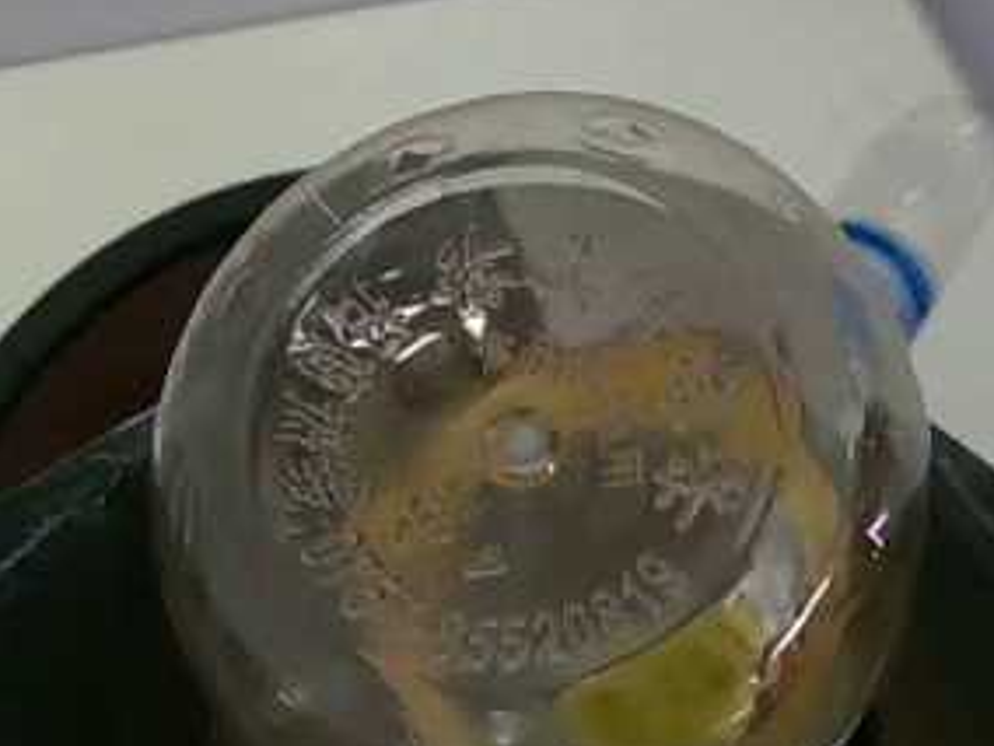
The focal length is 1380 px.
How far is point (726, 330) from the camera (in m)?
0.120
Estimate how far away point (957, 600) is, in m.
0.104
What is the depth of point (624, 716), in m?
0.107
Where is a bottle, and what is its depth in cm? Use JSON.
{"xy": [925, 183], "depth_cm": 72.8}
